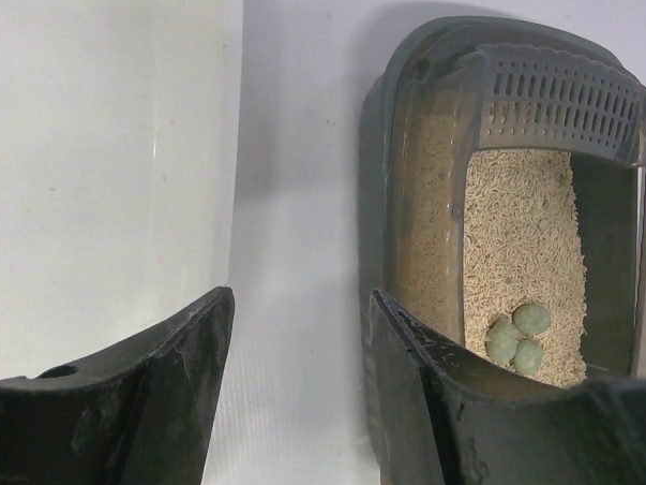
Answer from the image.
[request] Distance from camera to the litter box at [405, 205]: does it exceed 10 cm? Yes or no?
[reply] Yes
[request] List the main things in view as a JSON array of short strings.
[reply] ["grey litter box", "beige litter pellets", "greenish round clumps", "slotted grey plastic piece", "white surface", "translucent white plastic item", "dark gripper fingers"]
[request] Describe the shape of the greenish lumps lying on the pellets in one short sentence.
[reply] The lumps are rounded, roughly like balls.
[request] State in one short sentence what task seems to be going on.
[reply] The gripper seems to be being used to clean clumps out of a litter box.
